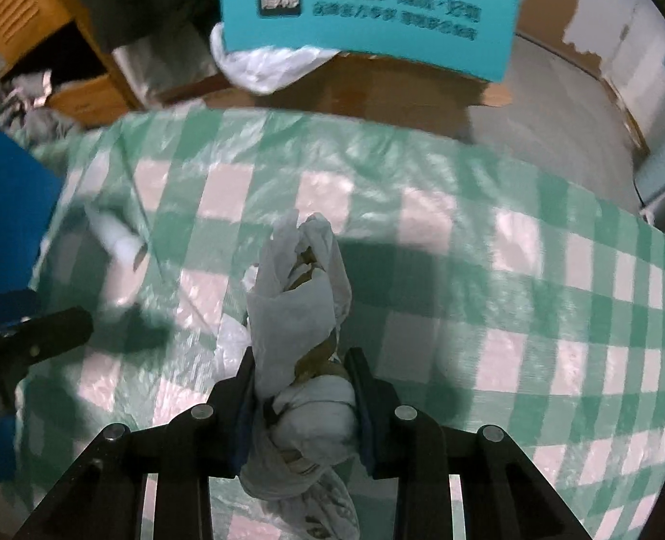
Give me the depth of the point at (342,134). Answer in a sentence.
The camera is 6.5in from the point at (342,134).
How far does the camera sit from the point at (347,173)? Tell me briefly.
6.5in or so.
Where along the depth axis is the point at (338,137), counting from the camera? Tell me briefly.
6.5in, roughly.
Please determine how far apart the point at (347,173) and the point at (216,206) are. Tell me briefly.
Roughly 3.1in.
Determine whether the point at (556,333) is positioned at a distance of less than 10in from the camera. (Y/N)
Y.
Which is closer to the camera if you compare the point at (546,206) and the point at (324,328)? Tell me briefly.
The point at (324,328), I think.
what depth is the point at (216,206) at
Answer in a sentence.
Its depth is about 6.5in.
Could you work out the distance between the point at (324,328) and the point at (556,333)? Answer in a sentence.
They're about 6.1in apart.
